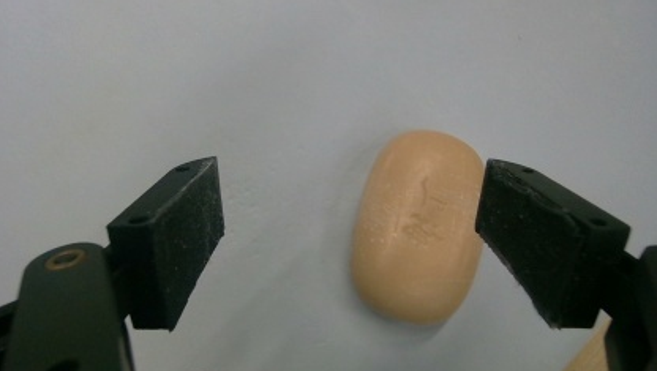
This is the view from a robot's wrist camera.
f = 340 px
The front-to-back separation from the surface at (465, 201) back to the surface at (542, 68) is 5 centimetres.
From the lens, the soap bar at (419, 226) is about 15 centimetres away.
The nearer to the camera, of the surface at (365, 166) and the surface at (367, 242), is the surface at (367, 242).
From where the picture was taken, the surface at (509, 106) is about 20 centimetres away.
